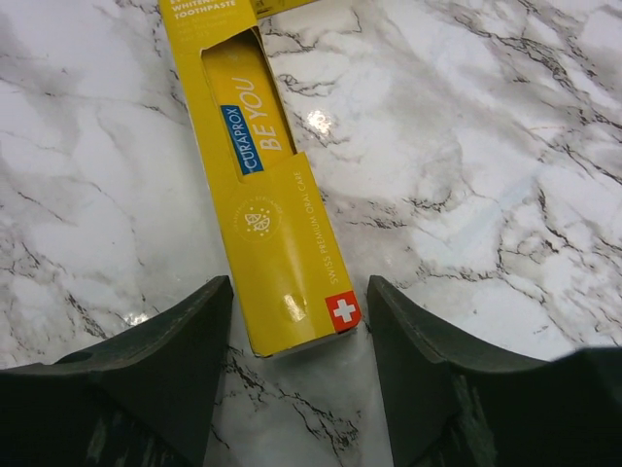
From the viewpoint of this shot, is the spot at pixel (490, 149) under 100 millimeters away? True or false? false
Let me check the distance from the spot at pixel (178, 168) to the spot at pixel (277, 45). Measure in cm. 8.2 centimeters
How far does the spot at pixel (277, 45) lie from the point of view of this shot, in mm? 192 millimeters
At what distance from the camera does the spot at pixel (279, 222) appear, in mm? 126 millimeters
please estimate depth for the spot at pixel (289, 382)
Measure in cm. 14.4 centimeters
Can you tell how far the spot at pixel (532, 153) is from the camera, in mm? 174 millimeters
